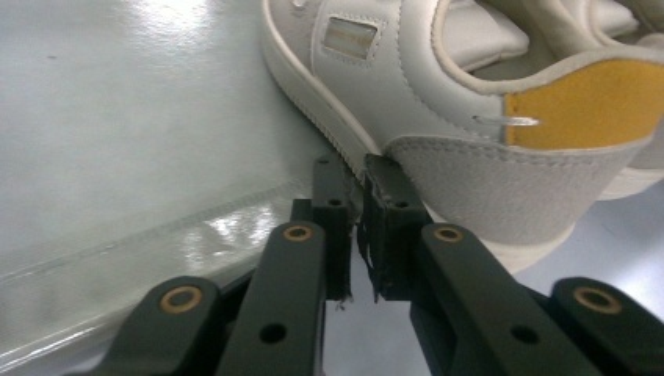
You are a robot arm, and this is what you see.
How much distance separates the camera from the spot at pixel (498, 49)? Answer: about 4.5 inches
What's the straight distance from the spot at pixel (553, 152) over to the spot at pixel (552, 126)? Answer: about 0.3 inches
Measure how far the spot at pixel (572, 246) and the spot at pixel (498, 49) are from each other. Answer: about 3.7 inches
